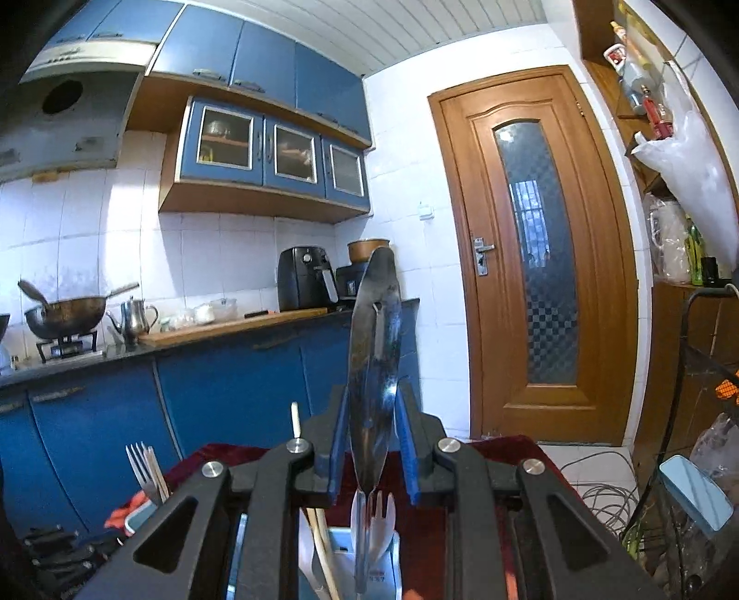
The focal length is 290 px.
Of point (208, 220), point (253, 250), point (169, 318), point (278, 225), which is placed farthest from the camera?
point (278, 225)

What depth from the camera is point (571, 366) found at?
1065 millimetres

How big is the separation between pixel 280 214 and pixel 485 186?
1.051 meters

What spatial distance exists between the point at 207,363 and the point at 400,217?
4.021 feet

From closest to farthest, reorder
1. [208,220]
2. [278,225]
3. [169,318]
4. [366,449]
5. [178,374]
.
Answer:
[366,449]
[178,374]
[169,318]
[208,220]
[278,225]

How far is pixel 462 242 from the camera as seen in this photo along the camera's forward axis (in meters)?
1.296

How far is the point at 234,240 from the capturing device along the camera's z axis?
120.5cm

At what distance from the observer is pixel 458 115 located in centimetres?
116.0

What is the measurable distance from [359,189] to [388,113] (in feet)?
1.825

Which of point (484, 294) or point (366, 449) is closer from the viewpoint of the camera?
point (366, 449)

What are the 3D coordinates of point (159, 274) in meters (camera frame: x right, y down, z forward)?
(-0.865, -0.187, 0.918)

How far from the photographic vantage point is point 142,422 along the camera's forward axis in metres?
0.478

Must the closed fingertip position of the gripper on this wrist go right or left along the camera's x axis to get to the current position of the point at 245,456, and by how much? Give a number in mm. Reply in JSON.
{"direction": "left", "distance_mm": 212}

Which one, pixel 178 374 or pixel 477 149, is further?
pixel 477 149

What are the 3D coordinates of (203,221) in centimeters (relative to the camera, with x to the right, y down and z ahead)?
(-75.9, -45.1, 107.1)

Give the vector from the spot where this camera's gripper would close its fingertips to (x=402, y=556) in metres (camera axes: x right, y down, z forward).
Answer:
(0.030, 0.188, 0.069)

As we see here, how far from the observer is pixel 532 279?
113.1cm

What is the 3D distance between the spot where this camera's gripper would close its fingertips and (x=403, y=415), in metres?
0.037

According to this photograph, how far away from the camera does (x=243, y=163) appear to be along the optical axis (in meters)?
0.907

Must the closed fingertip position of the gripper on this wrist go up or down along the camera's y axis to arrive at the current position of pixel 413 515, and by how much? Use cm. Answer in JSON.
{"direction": "down", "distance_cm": 18.2}

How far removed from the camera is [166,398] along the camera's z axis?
53.9cm

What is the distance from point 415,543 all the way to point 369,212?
1.614 metres

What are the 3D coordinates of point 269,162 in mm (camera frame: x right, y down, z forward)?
(-427, -667, 1006)

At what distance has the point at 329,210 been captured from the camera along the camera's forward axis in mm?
1441

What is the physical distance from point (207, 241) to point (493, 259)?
1321 millimetres

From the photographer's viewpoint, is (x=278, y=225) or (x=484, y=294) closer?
(x=484, y=294)

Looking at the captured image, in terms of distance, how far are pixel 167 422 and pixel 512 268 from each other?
4.630 ft
